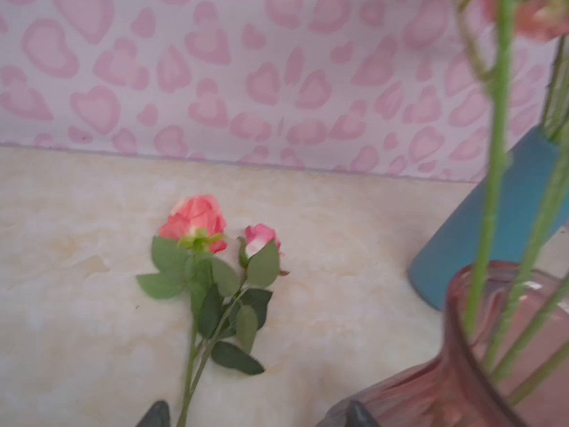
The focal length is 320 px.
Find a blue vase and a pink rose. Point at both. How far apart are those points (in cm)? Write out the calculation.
Blue vase: at (451, 249), depth: about 38.9 cm
Pink rose: at (195, 223), depth: about 39.8 cm
Offset in the image plane: about 31.2 cm
Depth offset = 39.8 - 38.9 = 0.9 cm
Total distance = sqrt(offset in the image plane^2 + depth offset^2) = sqrt(31.2^2 + 0.9^2) = 31.2 cm
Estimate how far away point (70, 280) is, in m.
0.36
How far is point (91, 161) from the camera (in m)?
0.51
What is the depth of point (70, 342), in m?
0.32
